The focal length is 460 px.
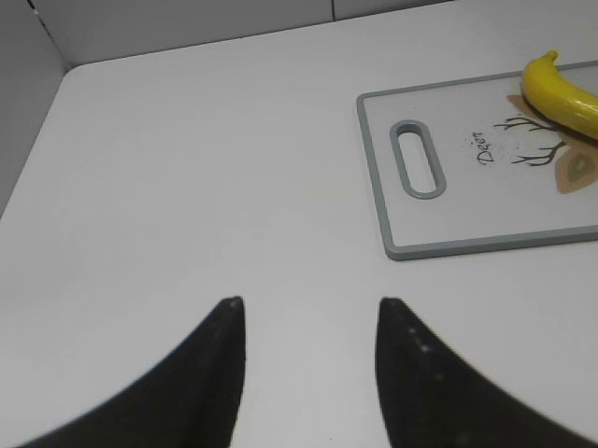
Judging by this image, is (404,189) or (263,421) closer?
(263,421)

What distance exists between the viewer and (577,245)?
1.225 feet

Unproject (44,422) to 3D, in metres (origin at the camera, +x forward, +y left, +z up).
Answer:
(0.346, 0.192, -0.159)

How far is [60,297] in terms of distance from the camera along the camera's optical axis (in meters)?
0.42

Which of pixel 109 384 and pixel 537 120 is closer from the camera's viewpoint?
pixel 109 384

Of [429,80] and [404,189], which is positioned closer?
[404,189]

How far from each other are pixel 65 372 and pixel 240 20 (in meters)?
0.50

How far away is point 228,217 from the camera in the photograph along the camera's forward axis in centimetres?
44.9

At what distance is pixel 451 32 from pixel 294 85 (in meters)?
0.21

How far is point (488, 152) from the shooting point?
0.44 m

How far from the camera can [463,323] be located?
0.35m

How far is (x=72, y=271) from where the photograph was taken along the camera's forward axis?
43.4cm

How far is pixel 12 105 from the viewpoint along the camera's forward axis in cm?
54.9

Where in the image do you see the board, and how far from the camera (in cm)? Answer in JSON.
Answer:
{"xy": [382, 187], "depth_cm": 43.7}

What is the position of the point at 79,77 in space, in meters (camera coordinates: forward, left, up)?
(0.657, 0.314, 0.188)

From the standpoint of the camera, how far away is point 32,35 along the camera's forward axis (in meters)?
0.61

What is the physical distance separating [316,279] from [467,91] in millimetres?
281

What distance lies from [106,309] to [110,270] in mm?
41
